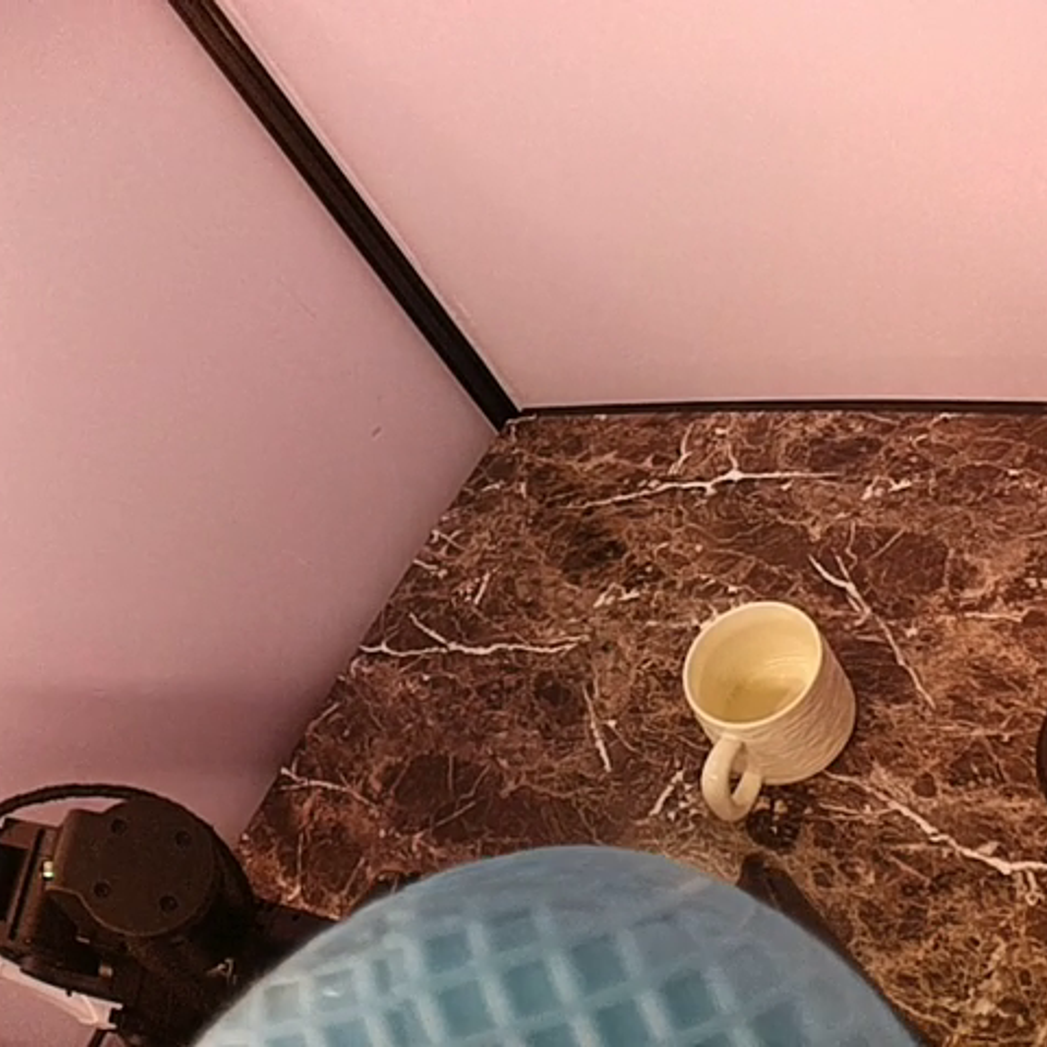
Q1. The mug would linger in the frame longest under a pan in which direction, left or right?
A1. Right.

Q2. Imagine arms parked at each side of the frame. Which arm, right or left, would need to stretch more to reach the mug?
A2. Left.

